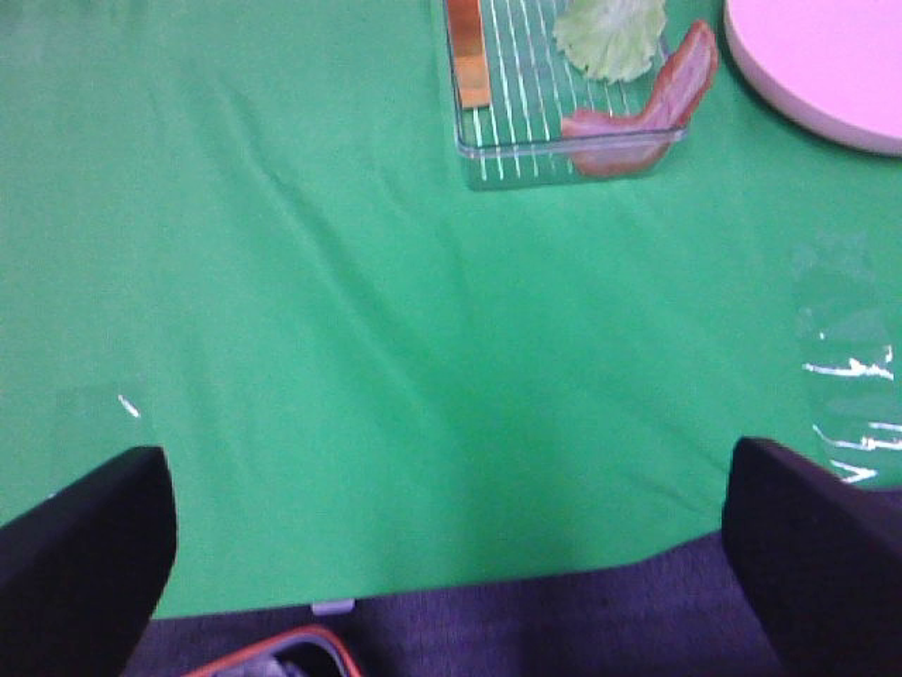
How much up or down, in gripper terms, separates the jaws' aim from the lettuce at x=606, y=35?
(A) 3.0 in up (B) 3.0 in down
(A) 3.0 in up
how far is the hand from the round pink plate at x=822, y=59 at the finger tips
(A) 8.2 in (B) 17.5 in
(B) 17.5 in
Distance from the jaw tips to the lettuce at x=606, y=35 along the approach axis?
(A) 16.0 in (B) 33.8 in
(A) 16.0 in
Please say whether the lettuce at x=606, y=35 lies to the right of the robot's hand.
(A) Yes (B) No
(A) Yes
